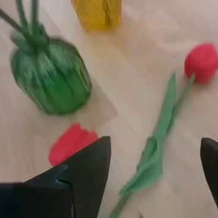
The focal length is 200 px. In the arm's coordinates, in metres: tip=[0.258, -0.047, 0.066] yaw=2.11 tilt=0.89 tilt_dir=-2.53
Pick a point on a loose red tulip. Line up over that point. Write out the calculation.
Loose red tulip: at (202, 61)
Where the gripper would land: (157, 170)
Error right in the image ≈ 0.049 m
Error up in the image ≈ 0.102 m
Image right, in the arm's axes = (cos(yaw), sin(yaw)) = (cos(2.11), sin(2.11)) = (-0.513, 0.858)
Image up, in the arm's axes = (-sin(yaw), cos(yaw)) = (-0.858, -0.513)
Move = error right × image right + error up × image up = 0.049 × (-0.513, 0.858) + 0.102 × (-0.858, -0.513) = (-0.113, -0.010) m
New position = tip + move = (0.258, -0.047) + (-0.113, -0.010) = (0.145, -0.057) m
Length of the move = √((-0.113)² + (-0.010)²) = 0.113 m
Lined up already (within 0.02 m)? 0.113 ≥ 0.02, so no
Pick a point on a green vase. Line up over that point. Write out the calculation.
Green vase: at (52, 72)
Where the gripper would land: (157, 170)
Error right in the image ≈ -0.083 m
Error up in the image ≈ 0.068 m
Image right, in the arm's axes = (cos(yaw), sin(yaw)) = (cos(2.11), sin(2.11)) = (-0.513, 0.858)
Image up, in the arm's axes = (-sin(yaw), cos(yaw)) = (-0.858, -0.513)
Move = error right × image right + error up × image up = -0.083 × (-0.513, 0.858) + 0.068 × (-0.858, -0.513) = (-0.016, -0.106) m
New position = tip + move = (0.258, -0.047) + (-0.016, -0.106) = (0.242, -0.153) m
Length of the move = √((-0.016)² + (-0.106)²) = 0.107 m
Lined up already (within 0.02 m)? 0.107 ≥ 0.02, so no
